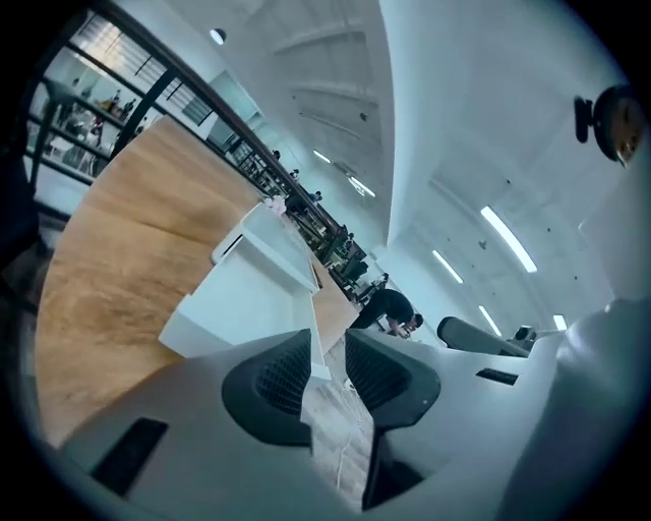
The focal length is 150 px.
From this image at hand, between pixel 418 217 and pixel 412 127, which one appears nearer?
pixel 412 127

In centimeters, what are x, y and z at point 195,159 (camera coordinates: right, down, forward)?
(-47.4, -36.2, 40.2)

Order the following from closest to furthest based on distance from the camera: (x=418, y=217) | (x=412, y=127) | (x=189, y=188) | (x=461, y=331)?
1. (x=461, y=331)
2. (x=189, y=188)
3. (x=412, y=127)
4. (x=418, y=217)

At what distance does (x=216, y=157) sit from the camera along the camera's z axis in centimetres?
62.0

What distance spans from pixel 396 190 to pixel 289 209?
1.990 meters

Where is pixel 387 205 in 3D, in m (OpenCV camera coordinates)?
(1.261, -1.103, 2.965)

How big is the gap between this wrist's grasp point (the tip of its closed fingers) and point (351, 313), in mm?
737

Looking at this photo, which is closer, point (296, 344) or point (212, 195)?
point (296, 344)

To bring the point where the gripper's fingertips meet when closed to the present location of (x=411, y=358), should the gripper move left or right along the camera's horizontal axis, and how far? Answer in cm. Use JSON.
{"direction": "right", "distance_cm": 2.9}

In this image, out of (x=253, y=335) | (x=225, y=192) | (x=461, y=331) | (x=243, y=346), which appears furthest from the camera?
(x=225, y=192)

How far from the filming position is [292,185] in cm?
126.5

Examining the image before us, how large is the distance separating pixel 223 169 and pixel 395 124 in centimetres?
169.7

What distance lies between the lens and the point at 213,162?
1.770ft

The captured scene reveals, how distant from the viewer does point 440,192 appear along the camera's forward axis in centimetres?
279.8

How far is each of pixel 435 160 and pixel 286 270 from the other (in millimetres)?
3402

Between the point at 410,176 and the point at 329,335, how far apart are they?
2871 millimetres

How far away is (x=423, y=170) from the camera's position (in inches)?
91.51

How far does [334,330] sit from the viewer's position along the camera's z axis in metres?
0.480

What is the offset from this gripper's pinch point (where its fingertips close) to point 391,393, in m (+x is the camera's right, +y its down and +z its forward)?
(0.023, 0.011, -0.054)

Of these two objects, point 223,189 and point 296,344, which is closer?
point 296,344

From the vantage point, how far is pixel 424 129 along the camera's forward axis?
57.89 inches

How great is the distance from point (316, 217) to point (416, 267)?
4362 mm

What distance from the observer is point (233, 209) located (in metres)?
0.451

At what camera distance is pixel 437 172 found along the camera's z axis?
2.517 metres

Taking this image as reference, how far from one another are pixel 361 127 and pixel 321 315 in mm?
3996

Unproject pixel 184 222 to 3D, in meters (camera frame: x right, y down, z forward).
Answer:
(-0.266, -0.068, 0.226)

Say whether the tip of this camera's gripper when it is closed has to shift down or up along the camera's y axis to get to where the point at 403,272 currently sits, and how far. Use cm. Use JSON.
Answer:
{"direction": "down", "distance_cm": 40.7}
